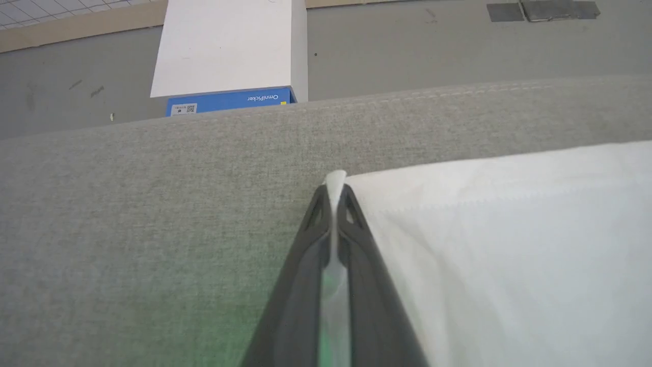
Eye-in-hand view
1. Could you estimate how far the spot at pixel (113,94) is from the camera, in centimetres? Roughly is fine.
58 centimetres.
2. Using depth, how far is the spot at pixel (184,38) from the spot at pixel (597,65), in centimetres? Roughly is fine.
My estimate is 83 centimetres.
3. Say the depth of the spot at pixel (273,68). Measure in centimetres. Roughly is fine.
That's 37 centimetres.
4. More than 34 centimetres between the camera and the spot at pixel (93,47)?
Yep.
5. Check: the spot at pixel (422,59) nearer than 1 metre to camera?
Yep.
